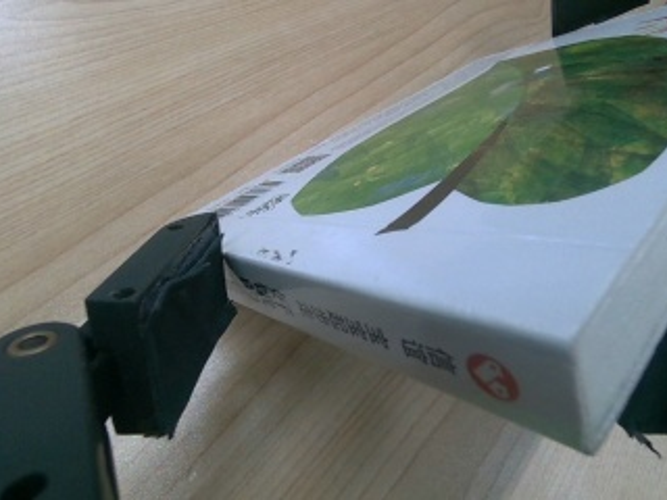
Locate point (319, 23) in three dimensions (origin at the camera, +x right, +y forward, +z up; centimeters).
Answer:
(-0.7, 22.6, 11.3)

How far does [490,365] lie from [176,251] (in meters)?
0.06

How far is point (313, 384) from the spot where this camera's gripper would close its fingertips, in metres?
0.05

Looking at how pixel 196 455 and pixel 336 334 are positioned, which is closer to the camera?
pixel 336 334

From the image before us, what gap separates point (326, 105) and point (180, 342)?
0.14m

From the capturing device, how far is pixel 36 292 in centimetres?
13.8

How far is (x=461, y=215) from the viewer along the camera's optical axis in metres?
0.08

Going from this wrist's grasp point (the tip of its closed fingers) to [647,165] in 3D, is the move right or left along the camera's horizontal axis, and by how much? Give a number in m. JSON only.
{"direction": "right", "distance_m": 0.036}

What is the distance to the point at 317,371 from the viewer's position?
0.467 ft

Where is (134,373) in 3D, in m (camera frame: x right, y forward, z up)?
(-0.032, 0.074, -0.020)

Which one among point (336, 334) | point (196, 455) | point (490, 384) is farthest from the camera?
point (196, 455)

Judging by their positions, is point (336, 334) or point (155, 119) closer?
point (336, 334)

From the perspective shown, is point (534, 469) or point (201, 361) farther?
point (534, 469)

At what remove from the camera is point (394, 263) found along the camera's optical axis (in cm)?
7.2

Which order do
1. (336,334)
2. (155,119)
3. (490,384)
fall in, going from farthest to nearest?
(155,119), (336,334), (490,384)

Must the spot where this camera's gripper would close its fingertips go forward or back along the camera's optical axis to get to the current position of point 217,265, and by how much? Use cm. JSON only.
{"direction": "back", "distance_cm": 1.8}

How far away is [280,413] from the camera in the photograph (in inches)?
5.29

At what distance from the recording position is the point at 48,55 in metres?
0.18

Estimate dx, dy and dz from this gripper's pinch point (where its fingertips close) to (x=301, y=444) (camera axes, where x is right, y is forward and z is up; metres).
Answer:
(-0.024, 0.019, -0.049)

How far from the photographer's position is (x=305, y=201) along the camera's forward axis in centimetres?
11.2

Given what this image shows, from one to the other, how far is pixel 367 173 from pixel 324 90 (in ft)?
0.34

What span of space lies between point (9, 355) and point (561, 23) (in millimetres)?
224

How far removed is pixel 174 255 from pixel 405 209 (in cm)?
4.4

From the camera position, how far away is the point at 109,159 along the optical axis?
0.542ft

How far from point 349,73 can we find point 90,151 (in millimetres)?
115

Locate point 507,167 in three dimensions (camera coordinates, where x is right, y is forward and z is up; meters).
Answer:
(0.034, 0.087, 0.016)

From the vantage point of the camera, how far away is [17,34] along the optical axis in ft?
0.61
